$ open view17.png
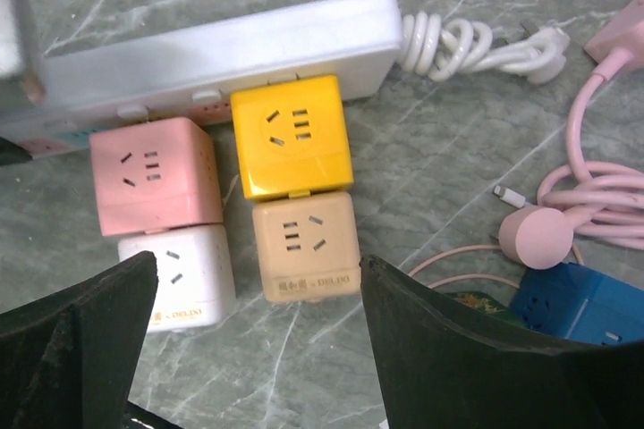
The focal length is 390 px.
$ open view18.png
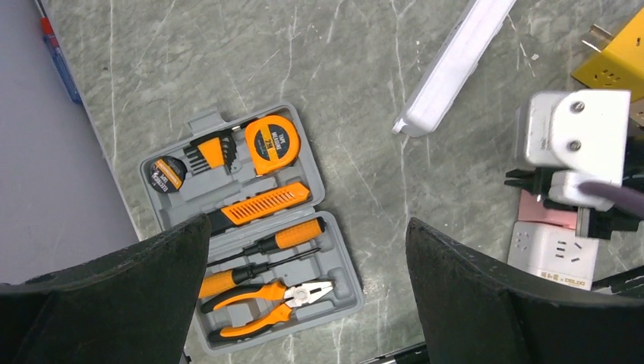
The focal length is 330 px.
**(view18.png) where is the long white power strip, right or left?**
Right

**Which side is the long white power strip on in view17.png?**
Left

